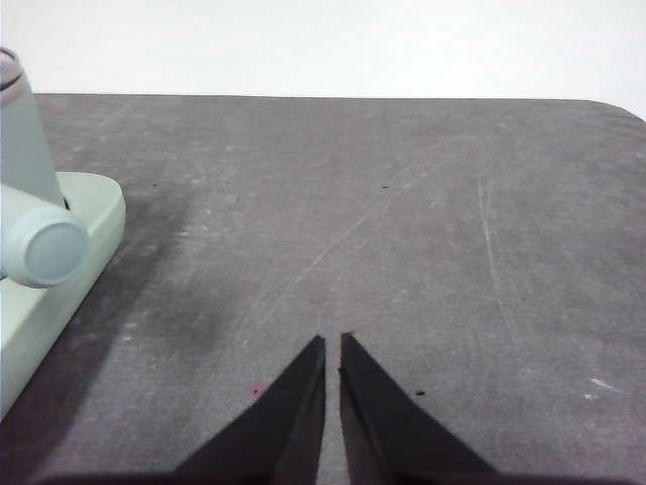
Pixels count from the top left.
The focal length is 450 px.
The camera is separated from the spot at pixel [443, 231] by 38 cm.
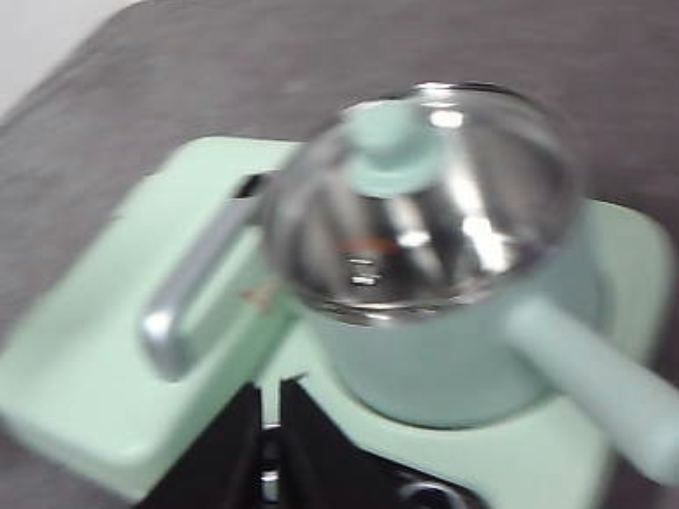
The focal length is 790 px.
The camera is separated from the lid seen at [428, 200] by 38 cm.
